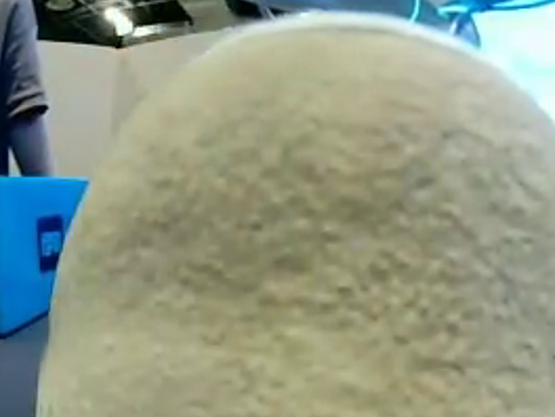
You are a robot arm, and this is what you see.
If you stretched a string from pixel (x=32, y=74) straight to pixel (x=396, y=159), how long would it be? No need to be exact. approx. 99 cm
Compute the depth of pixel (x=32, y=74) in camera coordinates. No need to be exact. approx. 82 cm
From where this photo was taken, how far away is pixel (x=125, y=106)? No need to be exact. approx. 267 cm
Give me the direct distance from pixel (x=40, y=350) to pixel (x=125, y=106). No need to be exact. approx. 261 cm
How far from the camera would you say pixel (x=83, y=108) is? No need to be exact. approx. 247 cm
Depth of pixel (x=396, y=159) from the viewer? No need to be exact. approx. 4 cm
